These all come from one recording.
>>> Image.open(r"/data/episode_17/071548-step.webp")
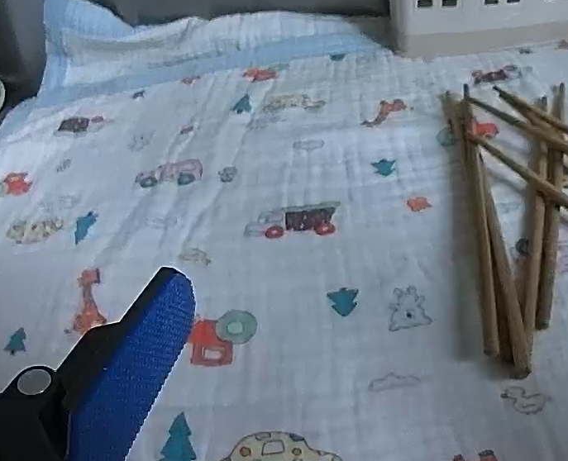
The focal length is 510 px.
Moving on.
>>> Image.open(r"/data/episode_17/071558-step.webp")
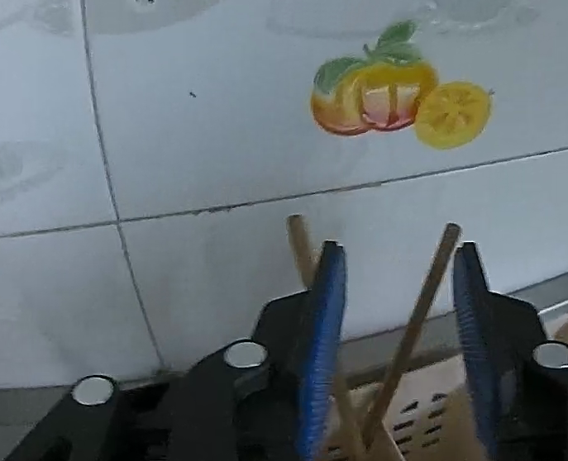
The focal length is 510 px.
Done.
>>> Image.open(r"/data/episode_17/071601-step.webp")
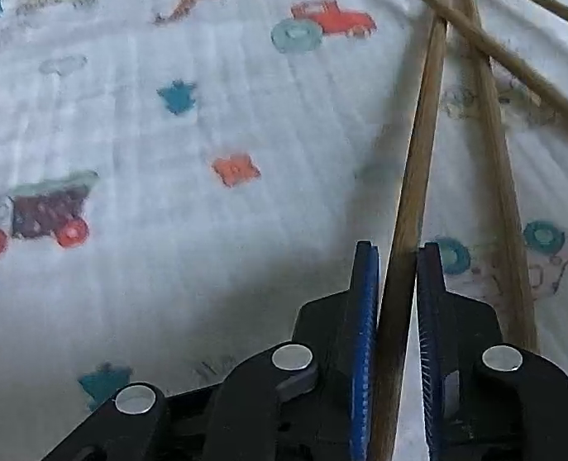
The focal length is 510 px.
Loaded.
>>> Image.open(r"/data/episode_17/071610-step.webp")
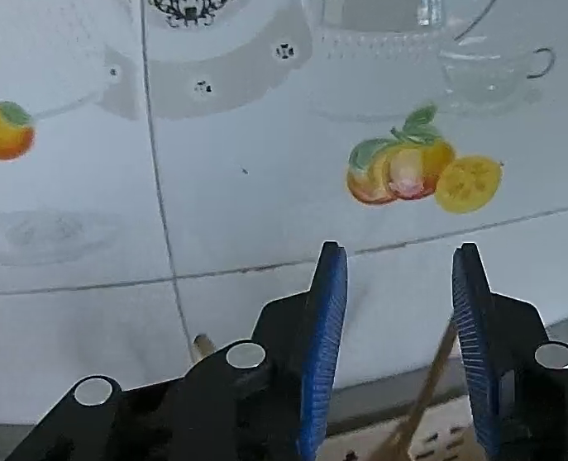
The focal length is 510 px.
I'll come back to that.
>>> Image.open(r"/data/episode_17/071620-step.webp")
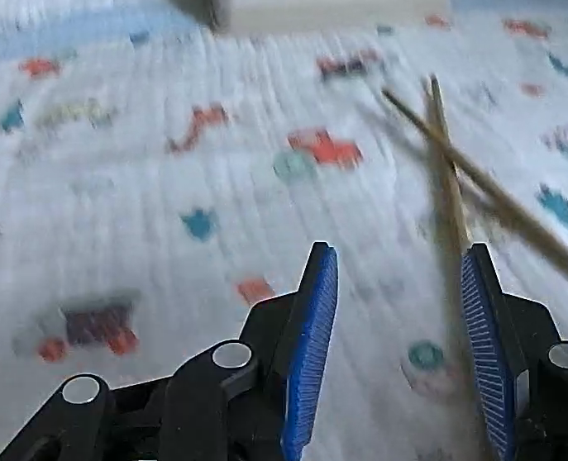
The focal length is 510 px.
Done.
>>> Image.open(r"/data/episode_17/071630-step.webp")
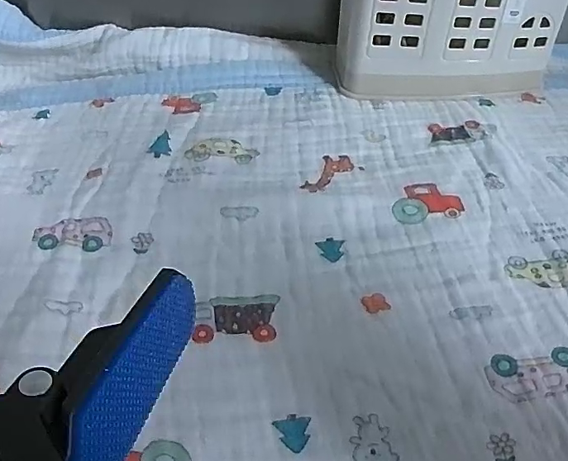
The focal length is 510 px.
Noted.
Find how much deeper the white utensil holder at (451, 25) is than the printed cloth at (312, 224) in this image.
50 mm.
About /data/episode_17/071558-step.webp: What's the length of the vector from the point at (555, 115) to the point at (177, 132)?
212 mm.
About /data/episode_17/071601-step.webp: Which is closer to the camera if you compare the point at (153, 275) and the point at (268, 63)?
The point at (153, 275).
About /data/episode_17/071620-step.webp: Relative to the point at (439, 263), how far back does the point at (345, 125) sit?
59 mm.
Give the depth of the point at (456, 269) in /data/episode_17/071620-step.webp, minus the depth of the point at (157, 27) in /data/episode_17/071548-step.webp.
-282 mm.
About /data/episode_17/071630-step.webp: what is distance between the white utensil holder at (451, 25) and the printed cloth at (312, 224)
193 mm.
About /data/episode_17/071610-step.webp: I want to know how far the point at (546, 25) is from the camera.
248 mm.
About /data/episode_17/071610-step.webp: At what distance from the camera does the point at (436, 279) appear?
316 mm.
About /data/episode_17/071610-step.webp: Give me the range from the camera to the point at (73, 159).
236 mm.
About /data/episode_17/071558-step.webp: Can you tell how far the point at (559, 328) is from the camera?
265 mm.
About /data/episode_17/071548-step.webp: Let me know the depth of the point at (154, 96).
462 mm.
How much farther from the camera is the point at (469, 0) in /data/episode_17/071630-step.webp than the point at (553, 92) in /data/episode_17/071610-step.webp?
60 mm.
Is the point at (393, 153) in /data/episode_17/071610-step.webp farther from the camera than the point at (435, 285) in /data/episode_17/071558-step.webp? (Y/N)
Y.
